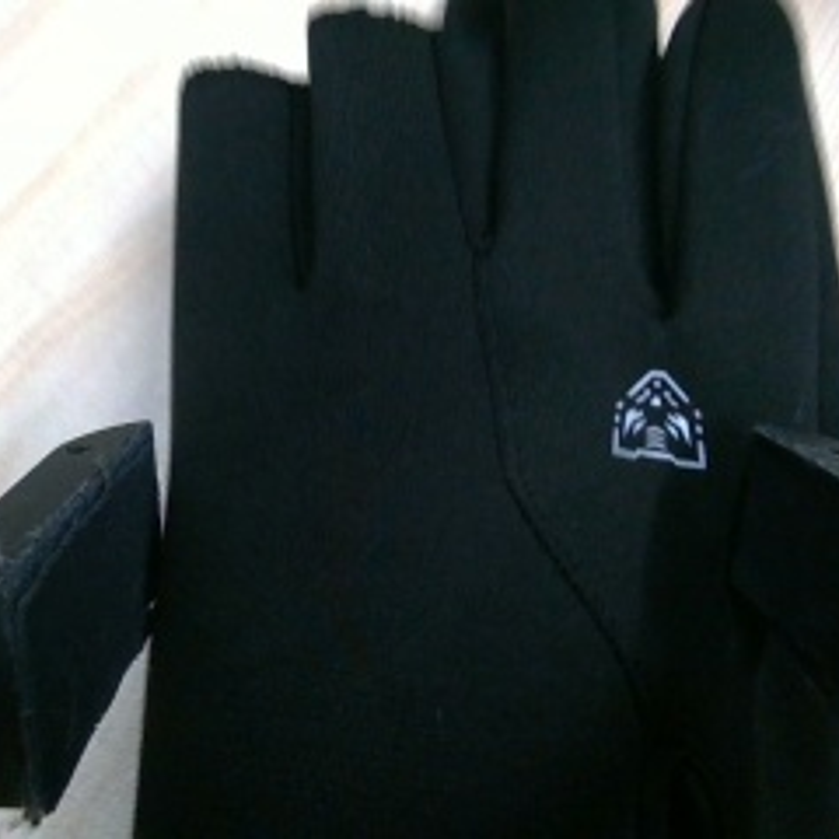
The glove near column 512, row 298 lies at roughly 10.0 cm from the camera.
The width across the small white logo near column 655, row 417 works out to 1.1 cm.
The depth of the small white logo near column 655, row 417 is 9.7 cm.
